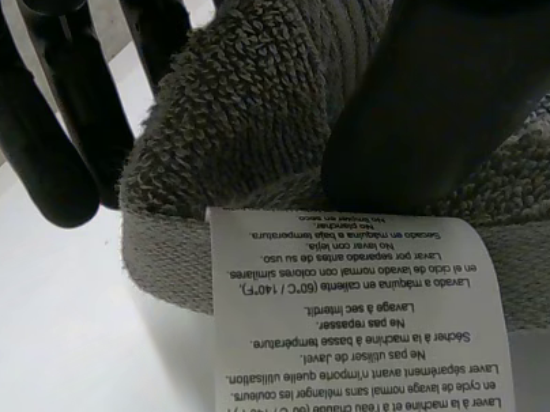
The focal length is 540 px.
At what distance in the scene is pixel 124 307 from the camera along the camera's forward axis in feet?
0.84

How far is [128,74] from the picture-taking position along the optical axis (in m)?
0.58

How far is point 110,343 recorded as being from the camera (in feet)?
0.80

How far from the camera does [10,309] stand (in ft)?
1.09

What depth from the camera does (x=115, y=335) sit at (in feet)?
0.81

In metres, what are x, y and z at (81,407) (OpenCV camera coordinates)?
(-0.084, 0.087, 0.221)

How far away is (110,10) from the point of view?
64.7cm

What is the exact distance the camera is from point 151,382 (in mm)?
208

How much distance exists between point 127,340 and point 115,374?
1.8cm

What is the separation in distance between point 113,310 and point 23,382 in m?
0.06

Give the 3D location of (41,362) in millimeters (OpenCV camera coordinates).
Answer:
(-122, 82, 266)

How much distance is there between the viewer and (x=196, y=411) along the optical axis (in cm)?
18.5

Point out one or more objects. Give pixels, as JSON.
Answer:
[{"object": "towel", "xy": [233, 109]}, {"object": "white care label", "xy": [356, 325]}]
